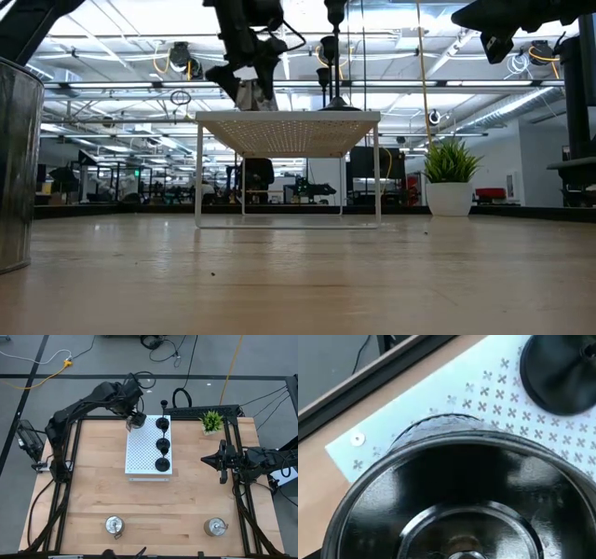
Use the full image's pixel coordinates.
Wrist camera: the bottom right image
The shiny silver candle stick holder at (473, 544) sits 0.037 m from the gripper's fingertips.
